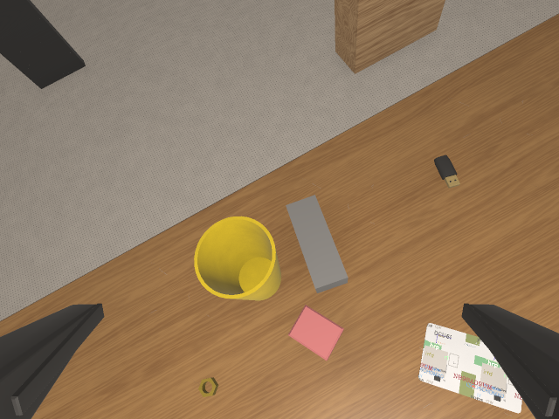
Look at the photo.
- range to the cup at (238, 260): 37.4 centimetres
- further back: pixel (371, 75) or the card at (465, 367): Pixel (371, 75)
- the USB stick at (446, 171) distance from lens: 38.5 centimetres
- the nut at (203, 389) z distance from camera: 34.7 centimetres
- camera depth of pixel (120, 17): 195.7 centimetres
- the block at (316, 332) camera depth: 32.3 centimetres
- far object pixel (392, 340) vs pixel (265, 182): Pixel (265, 182)
